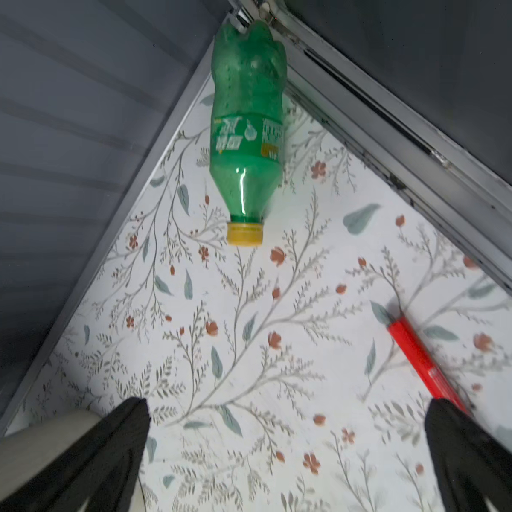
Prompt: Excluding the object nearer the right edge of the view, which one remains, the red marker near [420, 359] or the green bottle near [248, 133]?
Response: The green bottle.

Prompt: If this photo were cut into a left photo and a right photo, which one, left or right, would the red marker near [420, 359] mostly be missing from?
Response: Left.

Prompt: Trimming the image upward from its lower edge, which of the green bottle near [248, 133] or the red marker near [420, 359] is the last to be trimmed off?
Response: The green bottle.

